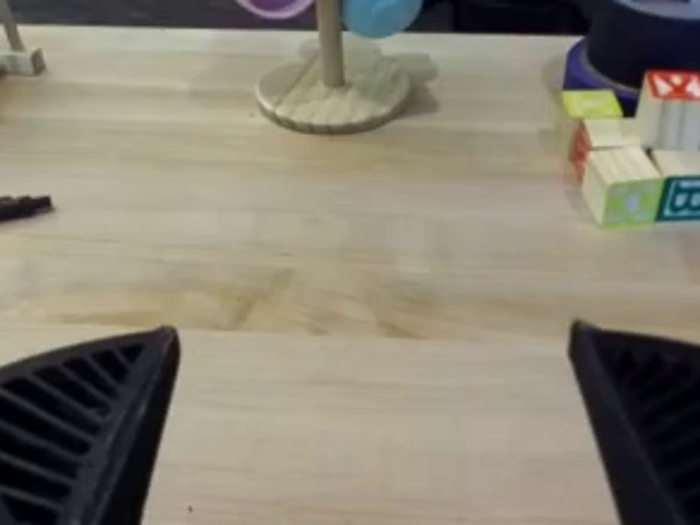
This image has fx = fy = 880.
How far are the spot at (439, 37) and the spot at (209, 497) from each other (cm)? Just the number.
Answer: 41
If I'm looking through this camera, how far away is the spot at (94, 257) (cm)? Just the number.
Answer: 45
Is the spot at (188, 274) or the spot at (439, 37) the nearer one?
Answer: spot at (188, 274)
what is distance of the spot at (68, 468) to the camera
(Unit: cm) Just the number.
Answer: 14
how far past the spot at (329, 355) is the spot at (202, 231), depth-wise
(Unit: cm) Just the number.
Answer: 7
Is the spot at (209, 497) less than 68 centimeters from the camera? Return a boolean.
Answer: True
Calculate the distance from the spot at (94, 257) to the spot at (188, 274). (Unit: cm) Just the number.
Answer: 5
